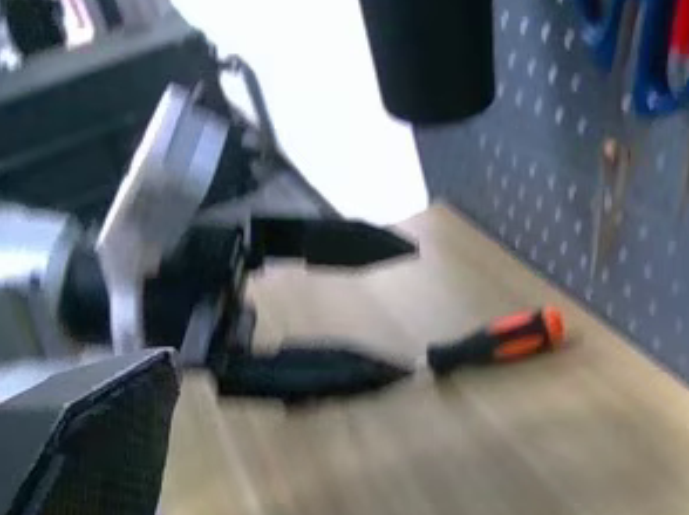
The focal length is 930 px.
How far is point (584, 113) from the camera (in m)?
0.494
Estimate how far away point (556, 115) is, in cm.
52.5
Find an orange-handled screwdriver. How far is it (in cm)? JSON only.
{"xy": [526, 333], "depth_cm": 56.5}
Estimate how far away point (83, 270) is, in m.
0.386
